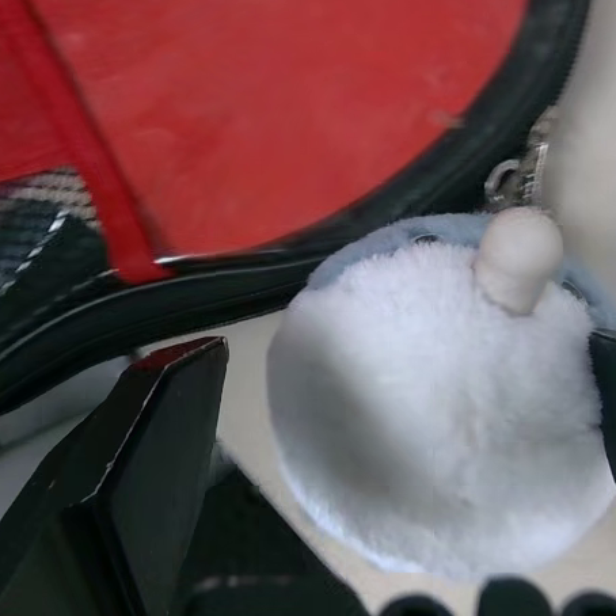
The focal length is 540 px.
For the plush ball, the width is 6.0 cm.
Measured from the camera, the plush ball is 9.1 cm away.
